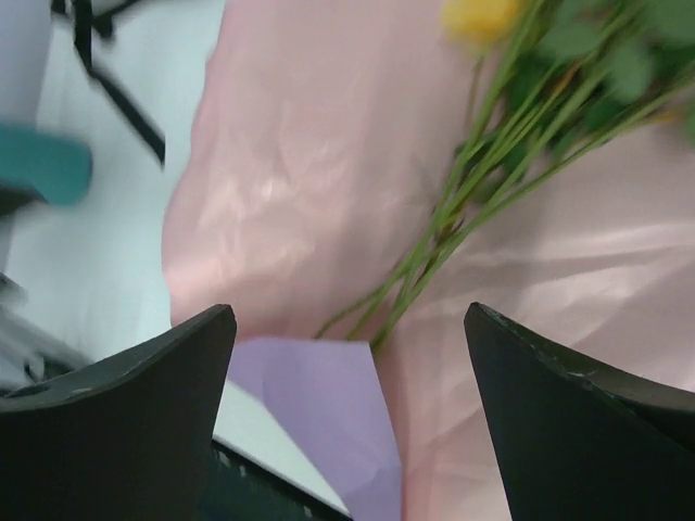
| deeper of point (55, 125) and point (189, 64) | Point (55, 125) |
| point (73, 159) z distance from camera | 20.3 inches |
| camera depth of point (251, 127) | 16.3 inches |
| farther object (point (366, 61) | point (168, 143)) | Point (168, 143) |
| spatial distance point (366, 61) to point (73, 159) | 15.3 inches |
